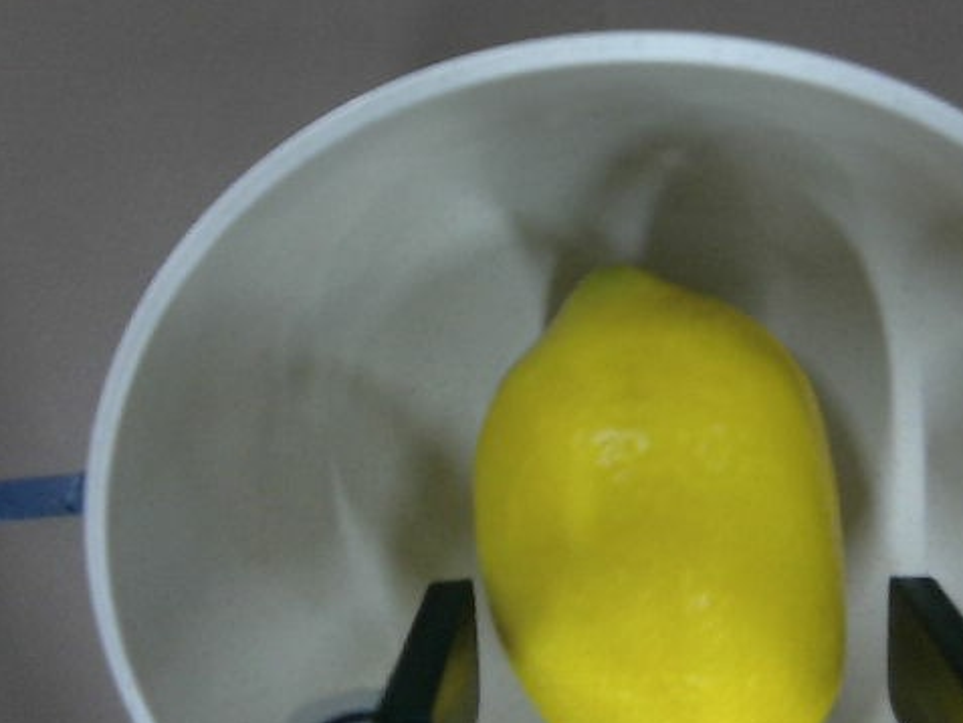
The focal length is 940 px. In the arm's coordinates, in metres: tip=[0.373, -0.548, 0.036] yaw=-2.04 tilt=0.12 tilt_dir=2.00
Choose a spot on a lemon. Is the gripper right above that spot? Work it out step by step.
Lemon: pixel (657, 526)
Spot straight below the gripper: (678, 620)
Gap right in the picture ≈ -0.003 m
Gap up in the picture ≈ 0.028 m
Picture right, in the arm's axes = (cos(yaw), sin(yaw)) = (cos(-2.04), sin(-2.04)) = (-0.452, -0.892)
Picture up, in the arm's axes = (-sin(yaw), cos(yaw)) = (0.892, -0.452)
Move = gap right × picture right + gap up × picture up = -0.003 × (-0.452, -0.892) + 0.028 × (0.892, -0.452) = (0.026, -0.010) m
Goal = tip + move = (0.373, -0.548) + (0.026, -0.010) = (0.399, -0.558) m
Length of the move = √(0.026² + (-0.010)²) = 0.028 m
Lined up (within 0.02 m)? 0.028 ≥ 0.02, so no
